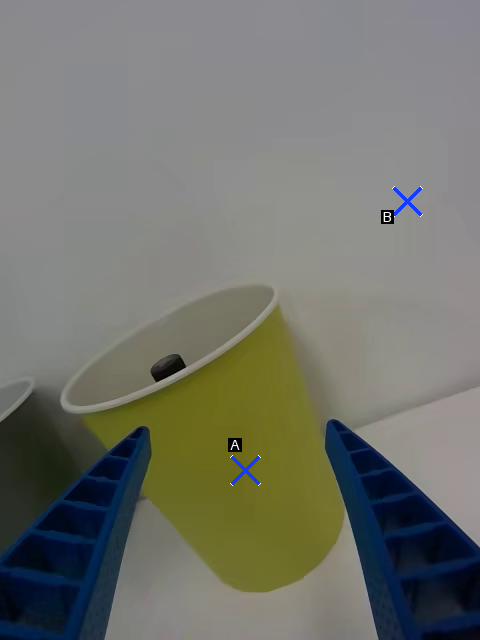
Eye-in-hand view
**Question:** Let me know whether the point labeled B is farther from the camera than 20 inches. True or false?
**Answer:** false

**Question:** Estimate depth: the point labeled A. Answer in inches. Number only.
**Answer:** 11.5

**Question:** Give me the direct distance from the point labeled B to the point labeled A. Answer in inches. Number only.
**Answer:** 11.6

